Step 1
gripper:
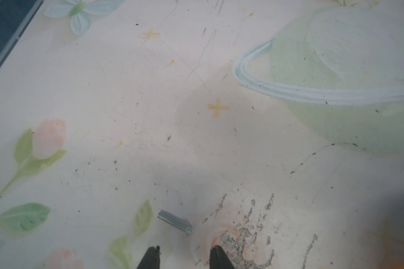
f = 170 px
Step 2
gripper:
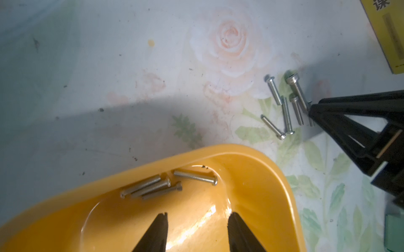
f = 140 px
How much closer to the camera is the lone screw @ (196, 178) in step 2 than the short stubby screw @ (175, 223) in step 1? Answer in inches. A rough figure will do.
1 inch

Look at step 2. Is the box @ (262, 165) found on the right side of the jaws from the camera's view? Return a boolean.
true

